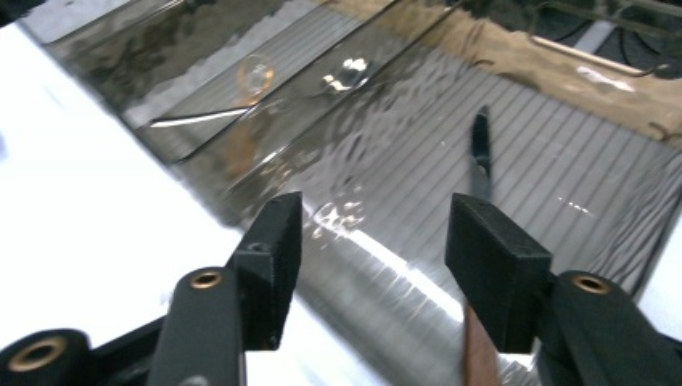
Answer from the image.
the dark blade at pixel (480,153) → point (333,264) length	13.1 cm
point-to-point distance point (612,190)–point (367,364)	19.0 cm
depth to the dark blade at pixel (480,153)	25.1 cm
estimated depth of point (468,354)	18.4 cm
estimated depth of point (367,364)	18.7 cm
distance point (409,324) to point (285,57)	27.0 cm
